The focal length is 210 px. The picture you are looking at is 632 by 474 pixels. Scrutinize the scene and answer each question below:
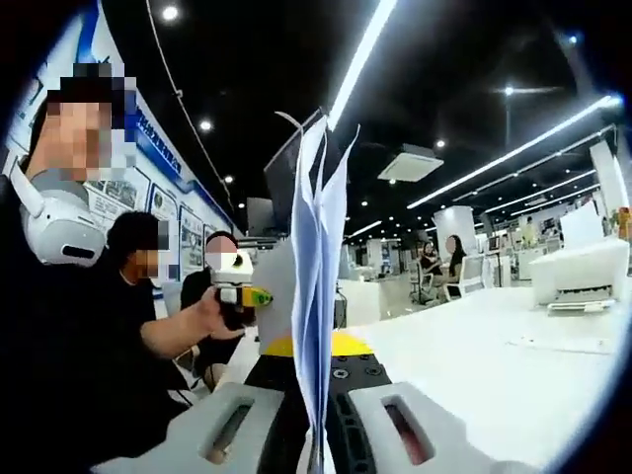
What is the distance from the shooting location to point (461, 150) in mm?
2942

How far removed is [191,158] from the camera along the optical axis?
8.366 ft

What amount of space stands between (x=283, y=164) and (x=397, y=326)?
2.967 feet

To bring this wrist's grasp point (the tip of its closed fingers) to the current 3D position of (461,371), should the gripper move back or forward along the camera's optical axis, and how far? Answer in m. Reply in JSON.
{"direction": "forward", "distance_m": 0.109}

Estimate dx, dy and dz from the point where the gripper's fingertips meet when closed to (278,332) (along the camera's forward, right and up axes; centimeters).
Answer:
(10.5, -5.7, -5.7)

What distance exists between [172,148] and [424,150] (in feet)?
12.165

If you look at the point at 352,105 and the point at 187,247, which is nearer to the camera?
the point at 352,105

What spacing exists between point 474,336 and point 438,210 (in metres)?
6.068

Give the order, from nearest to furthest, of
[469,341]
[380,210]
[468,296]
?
[469,341], [468,296], [380,210]

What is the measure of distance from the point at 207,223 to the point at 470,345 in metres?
4.023

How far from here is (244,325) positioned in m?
0.334

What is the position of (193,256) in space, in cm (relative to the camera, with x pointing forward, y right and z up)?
(275.5, -187.4, -24.9)

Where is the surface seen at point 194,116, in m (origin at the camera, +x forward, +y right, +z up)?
(2.015, -1.604, 1.623)

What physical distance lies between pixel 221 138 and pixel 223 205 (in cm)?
220.5

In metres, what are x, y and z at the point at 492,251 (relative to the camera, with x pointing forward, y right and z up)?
(2.512, 2.890, -0.189)

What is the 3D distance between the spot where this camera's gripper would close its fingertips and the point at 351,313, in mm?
2067

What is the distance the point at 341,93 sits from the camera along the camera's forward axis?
165.6 centimetres

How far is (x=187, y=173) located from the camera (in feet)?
8.228

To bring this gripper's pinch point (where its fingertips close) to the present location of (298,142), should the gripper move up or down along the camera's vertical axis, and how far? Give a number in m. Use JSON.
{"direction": "up", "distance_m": 0.503}

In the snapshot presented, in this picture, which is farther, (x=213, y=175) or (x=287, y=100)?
(x=213, y=175)

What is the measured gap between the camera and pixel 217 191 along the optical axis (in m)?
4.070

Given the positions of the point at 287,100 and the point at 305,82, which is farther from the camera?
the point at 287,100

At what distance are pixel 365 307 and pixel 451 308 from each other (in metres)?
1.482

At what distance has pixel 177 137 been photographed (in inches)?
78.62

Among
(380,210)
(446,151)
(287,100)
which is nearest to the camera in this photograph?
(287,100)

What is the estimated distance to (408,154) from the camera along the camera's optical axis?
109.88 inches

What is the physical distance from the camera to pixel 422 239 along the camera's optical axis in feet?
14.307
